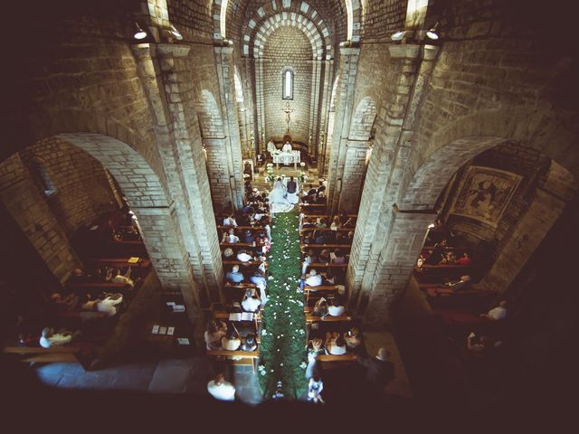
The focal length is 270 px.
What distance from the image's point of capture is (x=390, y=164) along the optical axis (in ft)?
16.5

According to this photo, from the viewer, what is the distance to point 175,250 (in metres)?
5.64

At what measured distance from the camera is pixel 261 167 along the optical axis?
15.7m

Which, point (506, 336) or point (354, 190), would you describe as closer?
point (506, 336)

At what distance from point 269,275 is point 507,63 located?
685 cm

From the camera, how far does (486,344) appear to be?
217 inches

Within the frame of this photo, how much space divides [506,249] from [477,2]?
620 centimetres

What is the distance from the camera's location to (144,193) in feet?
16.1

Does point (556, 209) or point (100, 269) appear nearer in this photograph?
point (556, 209)

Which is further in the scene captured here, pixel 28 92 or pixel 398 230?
pixel 398 230

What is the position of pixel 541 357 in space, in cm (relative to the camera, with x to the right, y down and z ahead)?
(410, 229, 444)

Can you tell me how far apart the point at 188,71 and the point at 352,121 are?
5465mm

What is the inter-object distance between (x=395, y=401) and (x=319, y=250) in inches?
167

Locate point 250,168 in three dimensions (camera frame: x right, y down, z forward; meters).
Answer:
(-2.03, -2.50, 14.10)

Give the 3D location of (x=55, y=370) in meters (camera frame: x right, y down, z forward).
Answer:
(-4.77, 3.13, 5.57)

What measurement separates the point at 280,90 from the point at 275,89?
336 millimetres

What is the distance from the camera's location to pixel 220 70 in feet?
27.3

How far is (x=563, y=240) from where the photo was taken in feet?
18.2

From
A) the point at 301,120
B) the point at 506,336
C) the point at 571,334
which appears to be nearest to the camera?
the point at 571,334

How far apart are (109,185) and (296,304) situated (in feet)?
27.0

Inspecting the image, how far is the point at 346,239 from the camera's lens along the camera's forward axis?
28.7 feet

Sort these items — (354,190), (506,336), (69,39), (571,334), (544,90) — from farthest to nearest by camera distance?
1. (354,190)
2. (506,336)
3. (571,334)
4. (69,39)
5. (544,90)

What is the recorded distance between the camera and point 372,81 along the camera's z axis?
714cm
